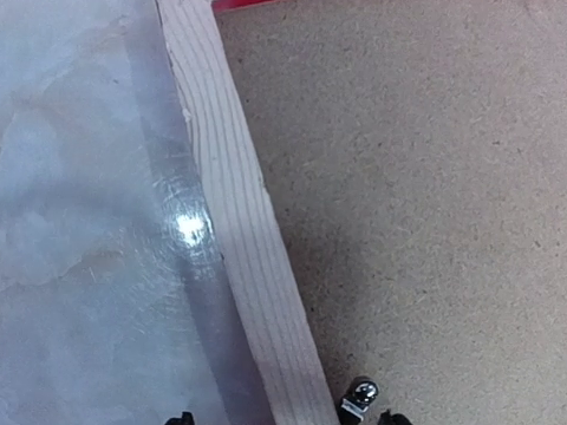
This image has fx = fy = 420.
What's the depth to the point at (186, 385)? ~111 mm.
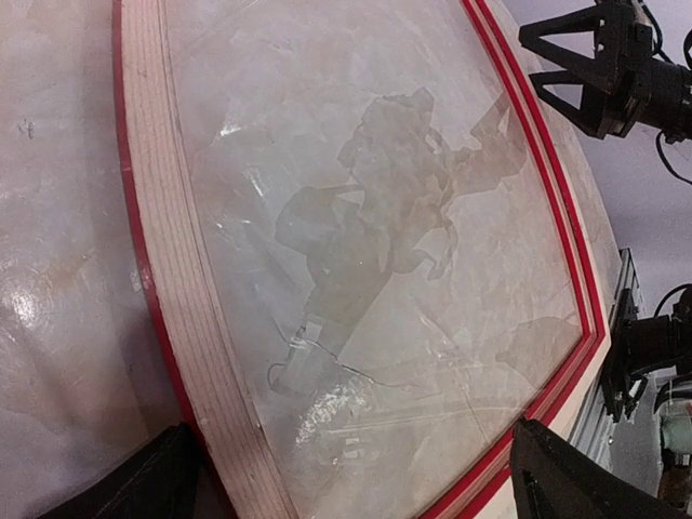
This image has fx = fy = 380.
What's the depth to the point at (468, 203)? ~211 mm.
